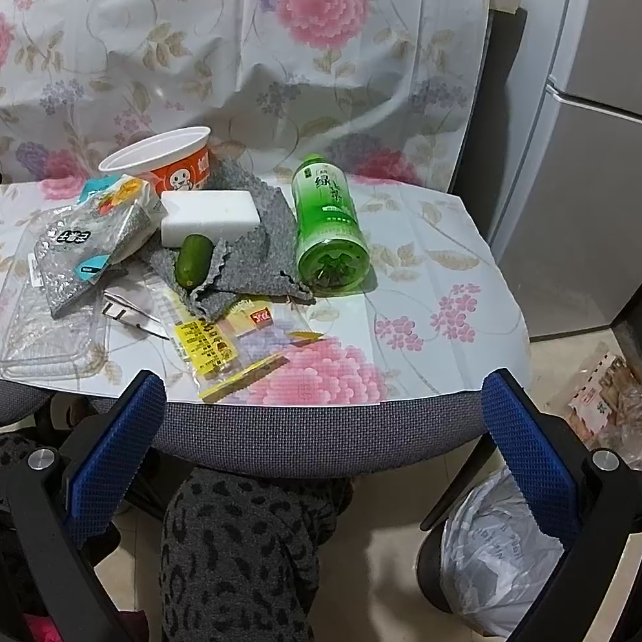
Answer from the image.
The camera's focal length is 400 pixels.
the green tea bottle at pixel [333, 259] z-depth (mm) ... 352
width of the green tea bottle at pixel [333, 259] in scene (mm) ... 54
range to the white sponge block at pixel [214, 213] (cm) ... 39.0
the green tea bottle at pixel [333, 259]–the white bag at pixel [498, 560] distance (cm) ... 47.6
